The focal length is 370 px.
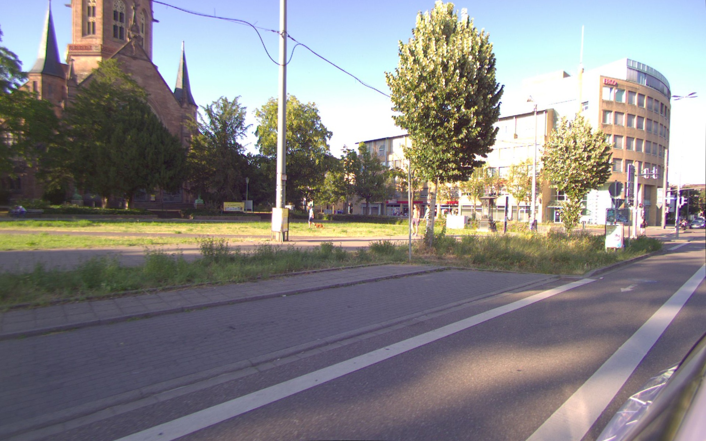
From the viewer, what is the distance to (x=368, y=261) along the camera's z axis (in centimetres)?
992

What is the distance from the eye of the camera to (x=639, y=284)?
27.3 ft

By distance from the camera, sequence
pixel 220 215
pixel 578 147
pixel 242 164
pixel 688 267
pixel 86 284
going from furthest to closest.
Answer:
pixel 242 164, pixel 220 215, pixel 578 147, pixel 688 267, pixel 86 284

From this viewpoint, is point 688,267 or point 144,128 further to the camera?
point 144,128

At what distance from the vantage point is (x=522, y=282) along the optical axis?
8.28 m

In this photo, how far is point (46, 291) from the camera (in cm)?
576

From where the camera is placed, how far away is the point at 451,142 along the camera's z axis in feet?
35.9

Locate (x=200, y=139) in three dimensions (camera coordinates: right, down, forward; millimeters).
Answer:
(-17363, -8705, 42931)

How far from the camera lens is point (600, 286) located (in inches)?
313

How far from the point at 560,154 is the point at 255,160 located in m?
32.6

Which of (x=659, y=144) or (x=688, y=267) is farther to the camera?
(x=659, y=144)

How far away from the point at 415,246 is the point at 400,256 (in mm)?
1926

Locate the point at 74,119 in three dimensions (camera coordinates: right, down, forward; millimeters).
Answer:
(-25231, -8574, 33573)

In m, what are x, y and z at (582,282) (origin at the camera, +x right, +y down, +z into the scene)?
(5.47, 1.48, 8.53)

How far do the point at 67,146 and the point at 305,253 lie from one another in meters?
33.7

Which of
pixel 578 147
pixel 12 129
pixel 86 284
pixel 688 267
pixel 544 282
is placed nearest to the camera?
pixel 86 284

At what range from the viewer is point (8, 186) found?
5656 centimetres

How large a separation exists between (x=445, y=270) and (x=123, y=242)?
9709mm

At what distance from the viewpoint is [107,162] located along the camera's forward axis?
32639 mm

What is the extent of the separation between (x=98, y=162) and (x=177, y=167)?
665 centimetres

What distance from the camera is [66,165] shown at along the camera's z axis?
105ft

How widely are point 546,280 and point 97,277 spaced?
30.7 ft

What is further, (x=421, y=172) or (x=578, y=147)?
(x=578, y=147)
